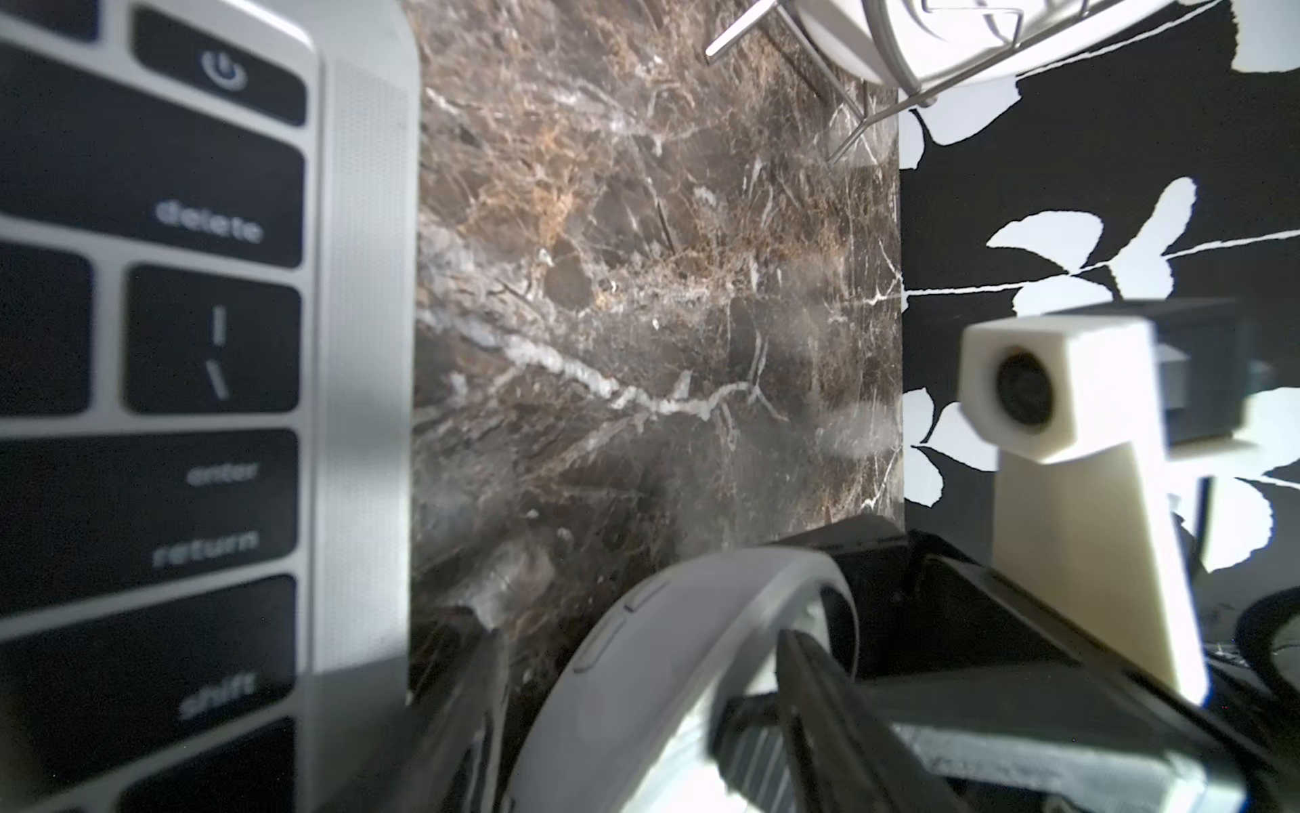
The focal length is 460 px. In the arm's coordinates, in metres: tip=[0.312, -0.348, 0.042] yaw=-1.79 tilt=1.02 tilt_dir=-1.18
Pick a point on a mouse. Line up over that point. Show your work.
Mouse: pixel (668, 675)
Where the gripper would land: (548, 616)
Error right in the picture ≈ -0.005 m, after correcting for the viewing angle (in raw pixels, the point is right of the landing spot)
Error up in the picture ≈ 0.001 m
Picture right, in the arm's axes = (cos(yaw), sin(yaw)) = (cos(-1.79), sin(-1.79)) = (-0.217, -0.976)
Picture up, in the arm's axes = (-sin(yaw), cos(yaw)) = (0.976, -0.217)
Move = error right · picture right + error up · picture up = -0.005 · (-0.217, -0.976) + 0.001 · (0.976, -0.217) = (0.002, 0.005) m
New position = tip + move = (0.312, -0.348) + (0.002, 0.005) = (0.314, -0.343) m
Distance to move = √(0.002² + 0.005²) = 0.005 m
Lined up before the move (within 0.02 m)? 0.005 < 0.02, so yes
